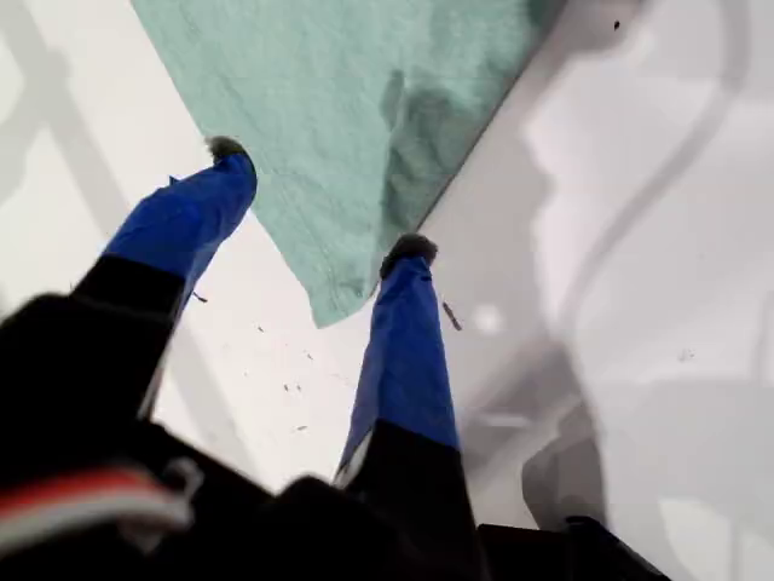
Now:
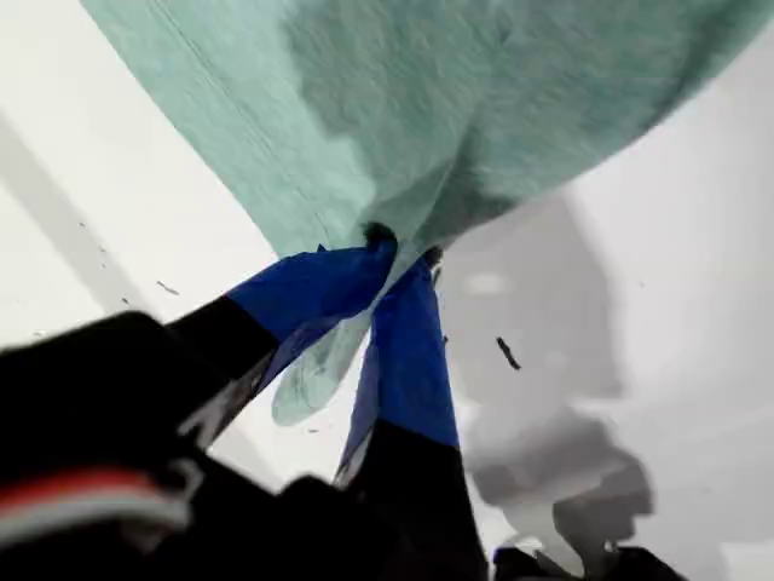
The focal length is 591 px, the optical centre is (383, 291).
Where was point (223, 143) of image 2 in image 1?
[258, 153]
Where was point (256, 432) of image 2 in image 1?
[248, 436]
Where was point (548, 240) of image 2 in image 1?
[477, 211]
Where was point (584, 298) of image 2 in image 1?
[506, 257]
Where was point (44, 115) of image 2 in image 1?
[135, 150]
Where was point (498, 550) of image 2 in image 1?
hidden
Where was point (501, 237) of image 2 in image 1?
[445, 213]
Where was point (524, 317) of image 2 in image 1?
[465, 280]
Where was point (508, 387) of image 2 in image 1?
[458, 351]
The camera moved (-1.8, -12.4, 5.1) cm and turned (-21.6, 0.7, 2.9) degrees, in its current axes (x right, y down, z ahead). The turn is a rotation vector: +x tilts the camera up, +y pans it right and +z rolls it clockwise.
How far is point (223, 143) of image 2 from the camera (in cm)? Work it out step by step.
In image 1: (258, 153)
Lens distortion: small
Without the rotation = (258, 153) rotated by (21.6, -0.7, -2.9) degrees = (212, -111)
Shift in y = -111 − 143 = -254 px
Pixels from centre = -111 − 291 = -402 px
Depth = (focal length × move down − pixels from centre × move ahead) ÷ shift = (591 × (-12.4) − (-402) × 5.1) ÷ (-254) = (-7328.4 − (-2050.2)) ÷ (-254) = -5278.2 ÷ (-254) = 20.8 cm
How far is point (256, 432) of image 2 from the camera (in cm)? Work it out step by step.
In image 1: (248, 436)
Lens distortion: small
Without the rotation = (248, 436) rotated by (21.6, -0.7, -2.9) degrees = (245, 217)
Shift in y = 217 − 432 = -215 px
Pixels from centre = 217 − 291 = -74 px
Depth = (focal length × move down − pixels from centre × move ahead) ÷ shift = (591 × (-12.4) − (-74) × 5.1) ÷ (-215) = (-7328.4 − (-377.4)) ÷ (-215) = -6951 ÷ (-215) = 32.3 cm
